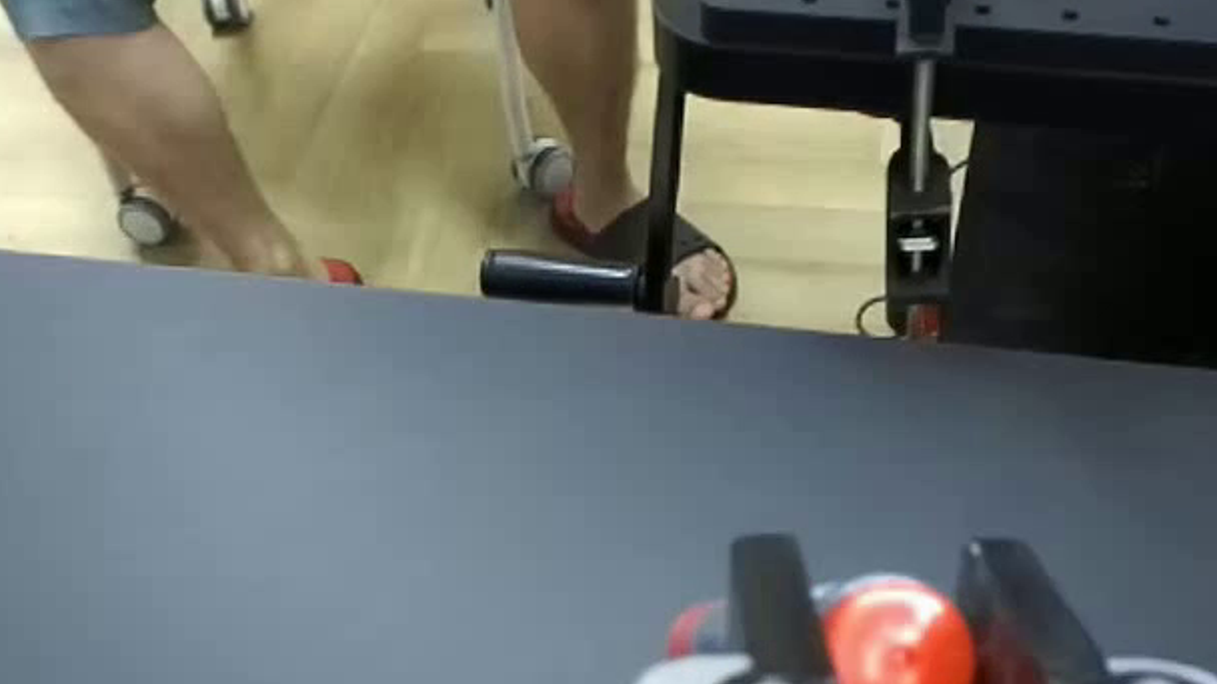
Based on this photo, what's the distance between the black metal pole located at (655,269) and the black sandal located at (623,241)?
About 1004 millimetres
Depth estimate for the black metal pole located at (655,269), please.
About 687 millimetres
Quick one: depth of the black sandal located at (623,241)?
About 1677 millimetres
